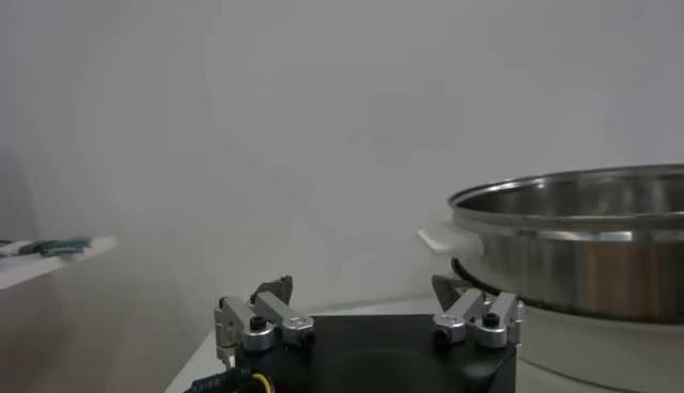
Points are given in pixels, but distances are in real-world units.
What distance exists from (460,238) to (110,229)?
0.654 metres

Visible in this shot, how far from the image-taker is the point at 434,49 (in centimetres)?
62.0

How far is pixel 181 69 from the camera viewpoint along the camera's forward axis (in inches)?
24.69

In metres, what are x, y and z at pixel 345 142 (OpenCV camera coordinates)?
(0.001, -0.105, 0.643)

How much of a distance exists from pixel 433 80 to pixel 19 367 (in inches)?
38.96

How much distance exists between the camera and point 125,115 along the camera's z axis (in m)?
0.638

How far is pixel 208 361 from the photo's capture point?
541 mm

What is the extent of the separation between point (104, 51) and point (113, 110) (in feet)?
0.339

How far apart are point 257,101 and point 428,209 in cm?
37.1

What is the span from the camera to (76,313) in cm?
69.2

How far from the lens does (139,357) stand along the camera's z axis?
70.3 cm

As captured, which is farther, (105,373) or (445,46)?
(105,373)

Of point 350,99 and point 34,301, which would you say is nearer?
point 350,99

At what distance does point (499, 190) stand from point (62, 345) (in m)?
0.867

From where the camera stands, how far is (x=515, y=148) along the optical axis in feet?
2.113

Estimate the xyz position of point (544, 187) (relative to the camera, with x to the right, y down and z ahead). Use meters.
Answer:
(0.274, -0.017, 0.480)

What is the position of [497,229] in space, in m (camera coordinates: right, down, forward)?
(0.126, 0.024, 0.289)

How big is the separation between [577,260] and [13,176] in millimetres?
894

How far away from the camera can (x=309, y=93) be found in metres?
0.631

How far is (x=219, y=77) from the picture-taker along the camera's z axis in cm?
62.9

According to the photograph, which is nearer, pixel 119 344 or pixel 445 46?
pixel 445 46
